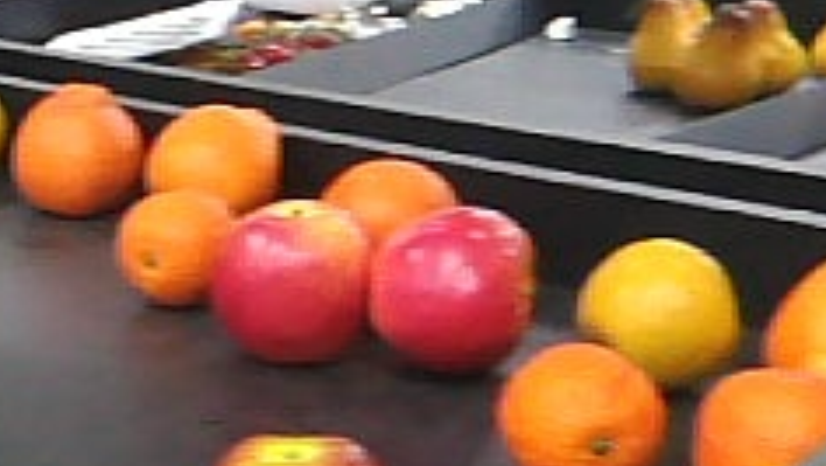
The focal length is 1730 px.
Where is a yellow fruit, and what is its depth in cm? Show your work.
Position in the image: (656, 303)
Opposite edges: (599, 263), (737, 353)
Span in pixels = √((737 − 599)² + (353 − 263)²) = 165 px
Physical span ≈ 8.7 cm
Distance from the camera = focal length × physical span / span in pixels = 1730 × 8.7 / 165 = 91.2 cm
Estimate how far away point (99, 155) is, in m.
1.28
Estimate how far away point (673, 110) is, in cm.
159.4
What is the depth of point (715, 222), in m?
1.06
